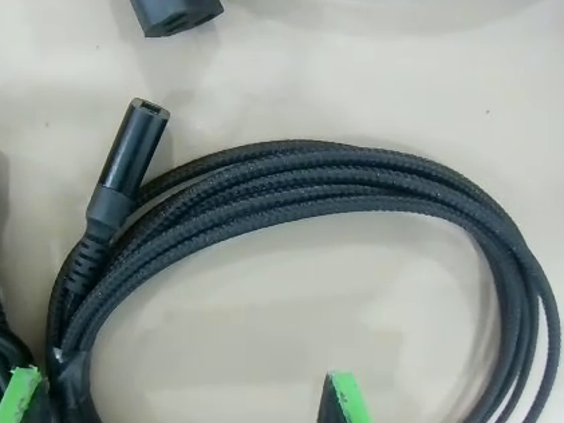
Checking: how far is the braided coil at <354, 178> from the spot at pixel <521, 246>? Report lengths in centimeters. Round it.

6 cm

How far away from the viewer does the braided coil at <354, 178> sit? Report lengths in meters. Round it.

0.12 m

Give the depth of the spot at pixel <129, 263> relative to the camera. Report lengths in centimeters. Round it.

12 cm

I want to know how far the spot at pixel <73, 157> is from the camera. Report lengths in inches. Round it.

5 in

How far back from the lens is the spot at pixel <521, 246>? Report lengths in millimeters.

139 mm

